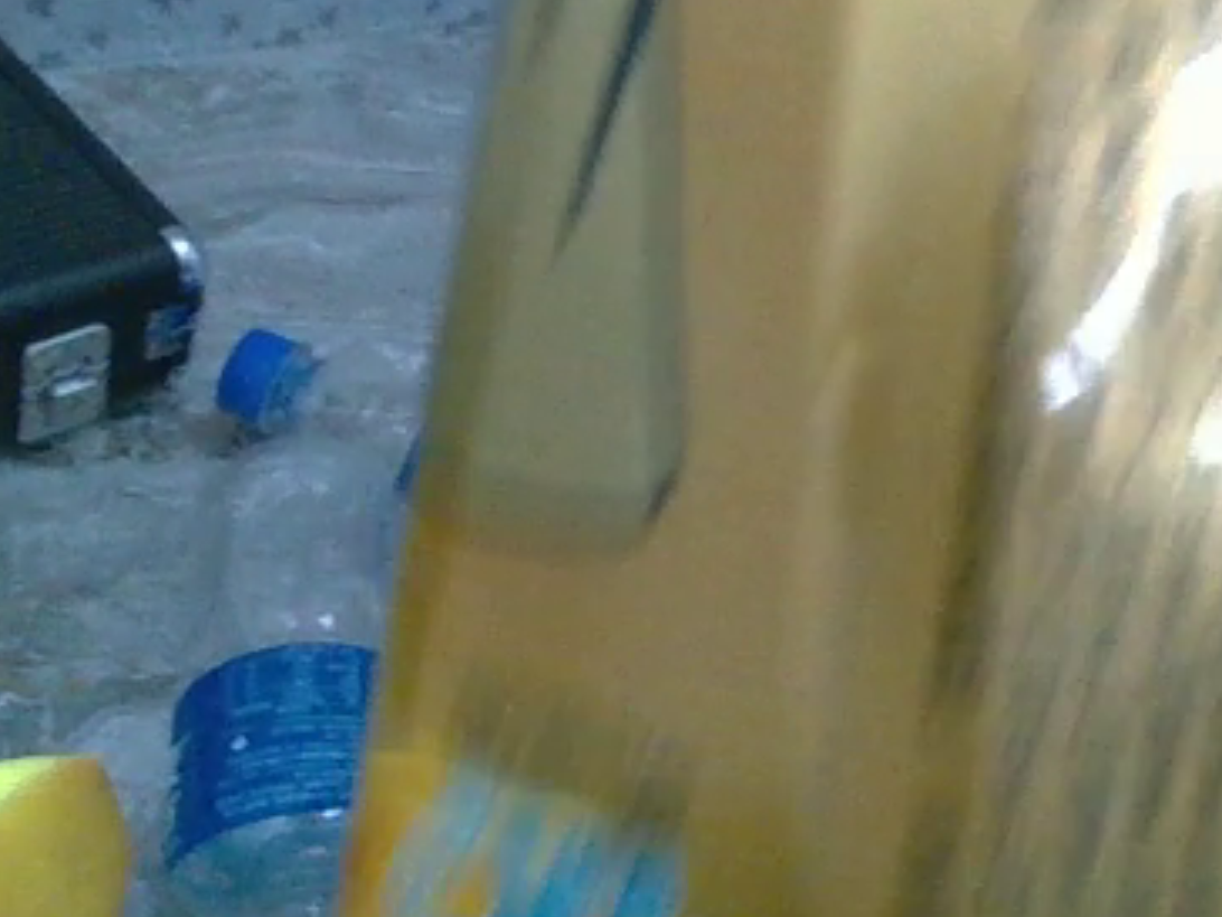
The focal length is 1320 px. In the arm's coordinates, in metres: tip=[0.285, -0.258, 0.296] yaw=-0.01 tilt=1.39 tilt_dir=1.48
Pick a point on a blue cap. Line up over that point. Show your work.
Blue cap: pixel (266, 371)
Spot straight below the gripper: (776, 827)
Gap right in the image ≈ -0.086 m
Gap up in the image ≈ 0.283 m
Image right, in the arm's axes = (cos(yaw), sin(yaw)) = (cos(-0.01), sin(-0.01)) = (1.000, -0.010)
Image up, in the arm's axes = (-sin(yaw), cos(yaw)) = (0.010, 1.000)
Move = gap right × image right + gap up × image up = -0.086 × (1.000, -0.010) + 0.283 × (0.010, 1.000) = (-0.083, 0.284) m
Target = tip + move = (0.285, -0.258) + (-0.083, 0.284) = (0.202, 0.026) m
Length of the move = √((-0.083)² + 0.284²) = 0.296 m
Lined up before the move (within 0.02 m)? 0.296 ≥ 0.02, so no
